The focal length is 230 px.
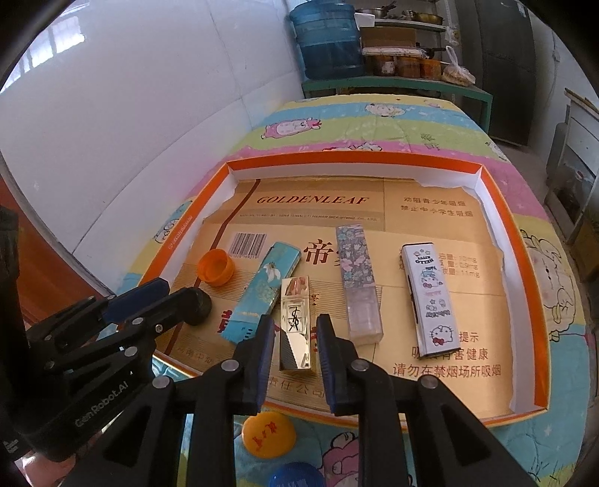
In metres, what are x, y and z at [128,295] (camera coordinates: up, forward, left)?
(-0.024, 0.130, 0.121)

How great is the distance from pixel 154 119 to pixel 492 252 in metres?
0.419

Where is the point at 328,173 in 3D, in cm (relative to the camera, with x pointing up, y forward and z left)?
(9.7, 23.8, -3.4)

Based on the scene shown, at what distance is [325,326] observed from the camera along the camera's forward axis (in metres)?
0.106

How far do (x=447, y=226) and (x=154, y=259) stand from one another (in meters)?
0.260

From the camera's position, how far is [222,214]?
23.4cm

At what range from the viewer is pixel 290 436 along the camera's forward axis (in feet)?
0.326

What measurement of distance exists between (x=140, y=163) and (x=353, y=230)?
0.276 meters

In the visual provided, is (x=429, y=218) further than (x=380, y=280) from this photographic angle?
Yes

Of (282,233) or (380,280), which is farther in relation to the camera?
(282,233)

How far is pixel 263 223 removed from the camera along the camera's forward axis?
209 mm

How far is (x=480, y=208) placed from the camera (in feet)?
0.548

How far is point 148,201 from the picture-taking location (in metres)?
0.252

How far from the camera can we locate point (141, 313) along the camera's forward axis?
10.7 cm

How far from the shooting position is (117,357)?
7.0cm

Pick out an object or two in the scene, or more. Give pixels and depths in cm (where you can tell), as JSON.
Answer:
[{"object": "blue cap", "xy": [295, 476]}, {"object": "teal tube", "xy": [264, 292], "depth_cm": 15.3}, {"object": "gold lipstick case", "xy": [295, 318], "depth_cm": 13.1}, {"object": "cartoon-print cloth", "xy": [374, 120], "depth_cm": 34.5}, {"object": "white Hello Kitty lighter", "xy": [430, 300], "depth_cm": 12.3}, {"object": "orange cap", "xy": [267, 435], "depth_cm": 9.9}]

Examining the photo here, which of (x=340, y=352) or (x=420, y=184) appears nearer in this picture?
(x=340, y=352)

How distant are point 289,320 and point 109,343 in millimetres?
102
